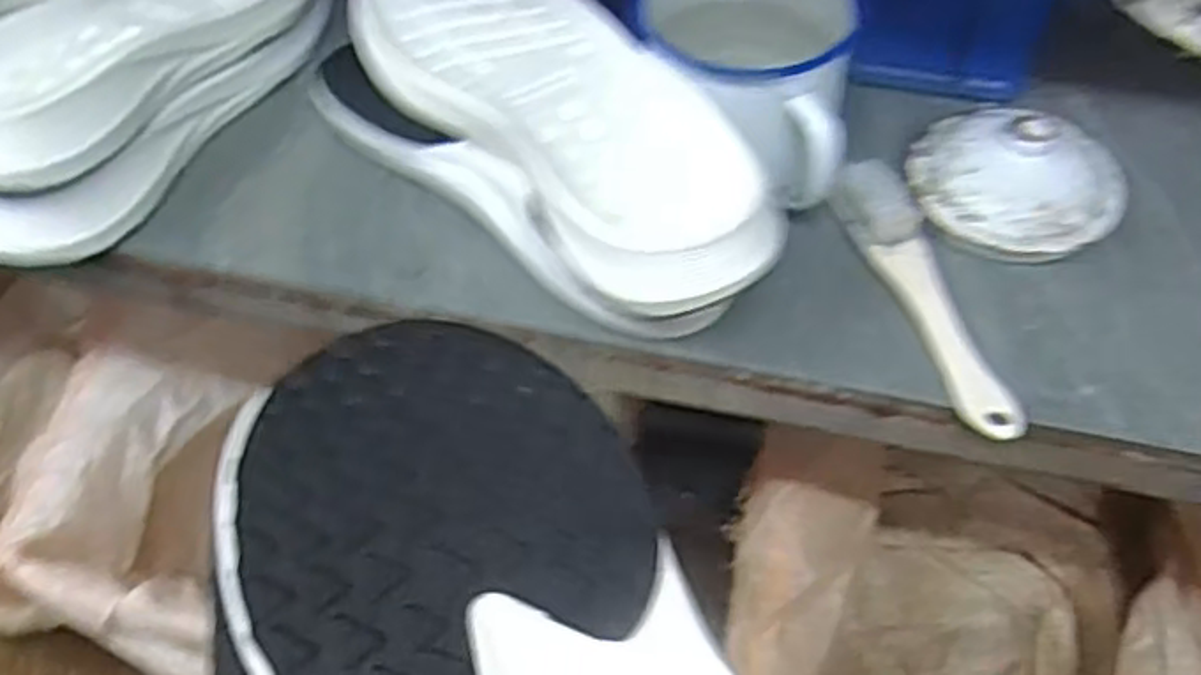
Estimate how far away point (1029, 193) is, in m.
0.506
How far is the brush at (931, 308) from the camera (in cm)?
49.4
